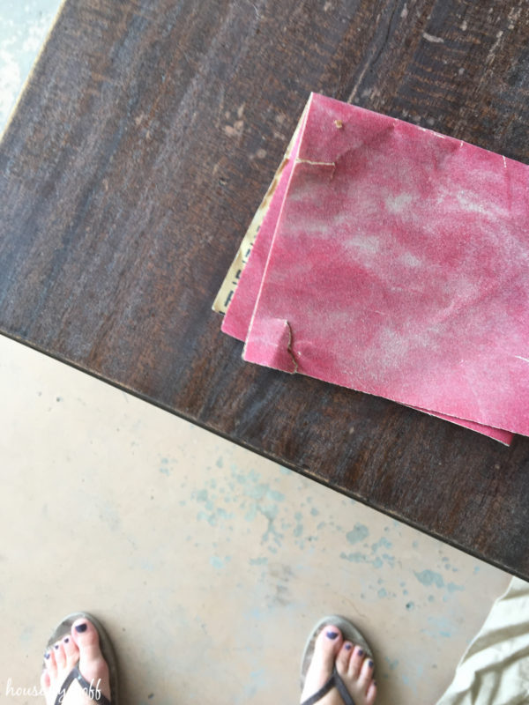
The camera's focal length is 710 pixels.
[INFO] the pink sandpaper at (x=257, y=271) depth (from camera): 354 millimeters.
